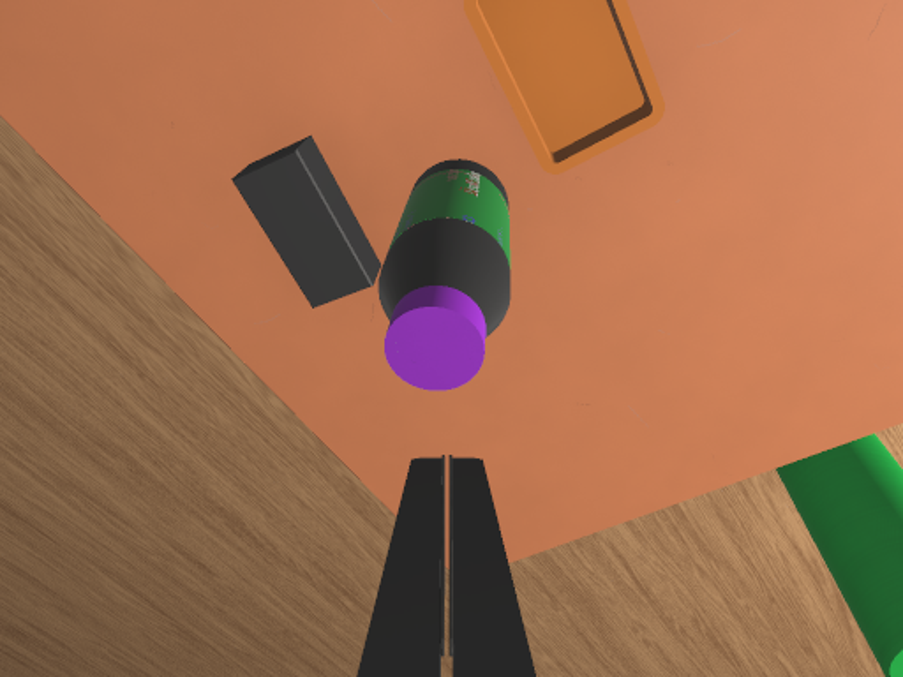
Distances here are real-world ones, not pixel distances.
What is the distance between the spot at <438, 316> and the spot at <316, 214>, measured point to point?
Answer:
about 4.4 inches
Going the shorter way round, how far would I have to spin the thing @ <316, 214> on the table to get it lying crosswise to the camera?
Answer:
about 66°
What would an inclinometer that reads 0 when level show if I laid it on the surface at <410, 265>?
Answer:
about 67°
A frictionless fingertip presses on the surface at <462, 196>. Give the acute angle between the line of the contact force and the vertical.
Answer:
about 90°
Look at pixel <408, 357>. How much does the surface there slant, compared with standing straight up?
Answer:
about 90°
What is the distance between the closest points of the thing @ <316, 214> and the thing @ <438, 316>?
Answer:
about 0.9 inches
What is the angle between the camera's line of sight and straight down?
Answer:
about 33°
